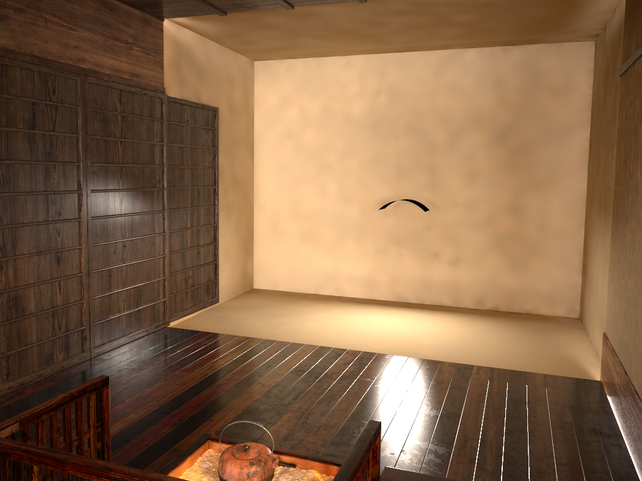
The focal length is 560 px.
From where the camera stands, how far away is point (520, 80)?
17.8 feet

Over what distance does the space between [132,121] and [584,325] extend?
4.32 metres

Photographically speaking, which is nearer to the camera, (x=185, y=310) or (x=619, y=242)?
(x=619, y=242)

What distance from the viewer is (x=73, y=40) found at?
3706mm

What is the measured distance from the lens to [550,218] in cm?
543

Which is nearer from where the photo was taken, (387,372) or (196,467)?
(196,467)

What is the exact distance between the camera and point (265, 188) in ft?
21.1

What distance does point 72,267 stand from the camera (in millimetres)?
3814

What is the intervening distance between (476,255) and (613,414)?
263 cm

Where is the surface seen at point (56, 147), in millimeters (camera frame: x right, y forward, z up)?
(-1731, 3632, 503)

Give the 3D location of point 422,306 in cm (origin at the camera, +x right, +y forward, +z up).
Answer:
(106, 581, -86)

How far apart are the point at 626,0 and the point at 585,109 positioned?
184 cm

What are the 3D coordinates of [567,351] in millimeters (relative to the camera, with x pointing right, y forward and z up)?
(1972, 4442, -1018)

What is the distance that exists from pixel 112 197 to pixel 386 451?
271cm

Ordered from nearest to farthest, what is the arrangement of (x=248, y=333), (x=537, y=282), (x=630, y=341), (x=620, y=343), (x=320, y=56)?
1. (x=630, y=341)
2. (x=620, y=343)
3. (x=248, y=333)
4. (x=537, y=282)
5. (x=320, y=56)

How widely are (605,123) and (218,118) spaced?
3.51 m

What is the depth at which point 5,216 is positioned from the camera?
330 centimetres

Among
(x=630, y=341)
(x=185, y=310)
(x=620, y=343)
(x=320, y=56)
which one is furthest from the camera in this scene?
(x=320, y=56)

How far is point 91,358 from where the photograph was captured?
4.00 meters

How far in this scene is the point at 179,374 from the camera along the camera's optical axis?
12.2 feet

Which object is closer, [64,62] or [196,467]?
[196,467]

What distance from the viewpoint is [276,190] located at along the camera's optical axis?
640 cm

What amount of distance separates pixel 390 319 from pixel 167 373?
7.69 feet
